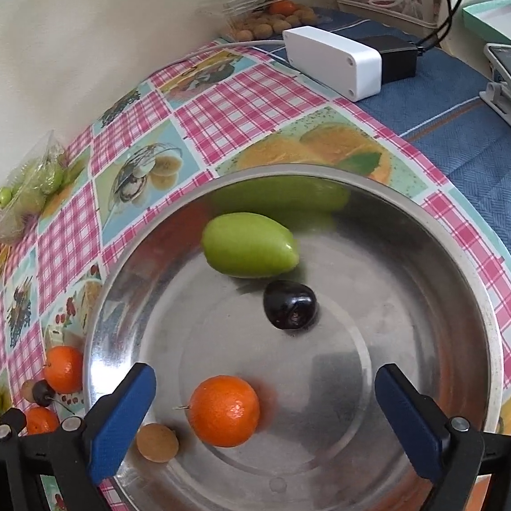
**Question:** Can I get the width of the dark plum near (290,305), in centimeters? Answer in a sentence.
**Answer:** The dark plum near (290,305) is approximately 3 cm in width.

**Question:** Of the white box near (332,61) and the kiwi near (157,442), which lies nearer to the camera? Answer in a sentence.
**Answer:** Out of the white box near (332,61) and the kiwi near (157,442), closest to the camera is the kiwi.

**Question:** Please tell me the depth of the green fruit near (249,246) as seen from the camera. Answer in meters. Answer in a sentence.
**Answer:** In this image, the depth of the green fruit near (249,246) is roughly 0.14 m.

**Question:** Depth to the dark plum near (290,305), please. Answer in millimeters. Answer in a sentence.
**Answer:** Along the camera's viewing axis, the dark plum near (290,305) is 130 mm out.

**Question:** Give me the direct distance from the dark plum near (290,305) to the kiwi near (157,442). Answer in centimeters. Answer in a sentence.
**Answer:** Going straight from the dark plum near (290,305) to the kiwi near (157,442) covers 11 cm.

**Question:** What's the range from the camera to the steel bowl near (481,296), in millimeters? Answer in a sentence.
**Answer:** The steel bowl near (481,296) appears at a camera distance of 93 mm.

